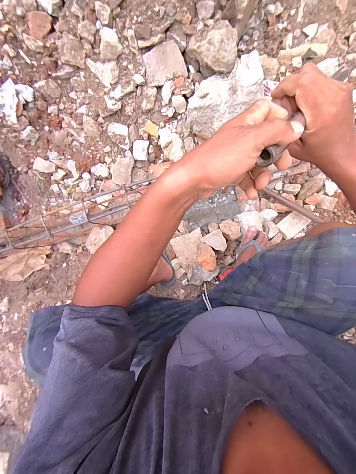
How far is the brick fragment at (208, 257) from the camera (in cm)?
69.2
